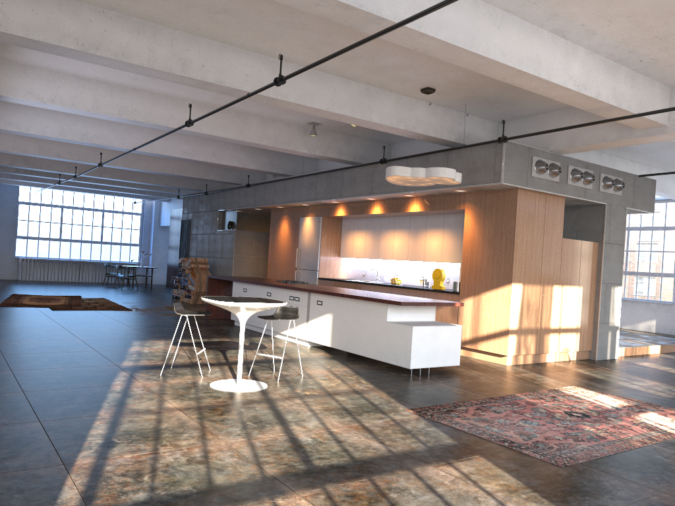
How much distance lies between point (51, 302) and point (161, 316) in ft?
11.4

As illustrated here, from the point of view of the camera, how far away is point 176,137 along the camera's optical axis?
1253 cm

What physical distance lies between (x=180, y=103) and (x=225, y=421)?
21.2ft

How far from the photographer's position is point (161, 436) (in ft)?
14.7

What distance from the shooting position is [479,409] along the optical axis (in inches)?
234

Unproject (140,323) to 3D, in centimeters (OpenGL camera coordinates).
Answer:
(-428, -112, -1125)

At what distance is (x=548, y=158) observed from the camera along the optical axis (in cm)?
910

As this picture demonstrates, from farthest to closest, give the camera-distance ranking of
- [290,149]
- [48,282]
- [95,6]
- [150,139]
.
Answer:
1. [48,282]
2. [150,139]
3. [290,149]
4. [95,6]

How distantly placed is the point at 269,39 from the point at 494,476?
5.34 meters

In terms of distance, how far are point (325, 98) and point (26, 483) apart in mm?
5910

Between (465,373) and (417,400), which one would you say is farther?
(465,373)

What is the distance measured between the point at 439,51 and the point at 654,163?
893 centimetres

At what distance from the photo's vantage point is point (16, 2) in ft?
18.9

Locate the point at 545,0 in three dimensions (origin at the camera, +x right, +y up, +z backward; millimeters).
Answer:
(1704, 2468, -5439)

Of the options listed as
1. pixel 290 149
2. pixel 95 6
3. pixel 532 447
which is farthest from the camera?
pixel 290 149

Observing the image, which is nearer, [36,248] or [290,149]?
[290,149]

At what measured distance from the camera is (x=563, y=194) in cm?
937

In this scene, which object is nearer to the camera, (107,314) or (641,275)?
(107,314)

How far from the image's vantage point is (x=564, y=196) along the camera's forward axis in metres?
9.36

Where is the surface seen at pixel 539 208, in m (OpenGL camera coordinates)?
(2.78, 0.90, -9.17)

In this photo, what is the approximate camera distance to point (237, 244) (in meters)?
16.1

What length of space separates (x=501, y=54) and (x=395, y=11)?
1344mm

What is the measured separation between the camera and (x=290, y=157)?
14.2m
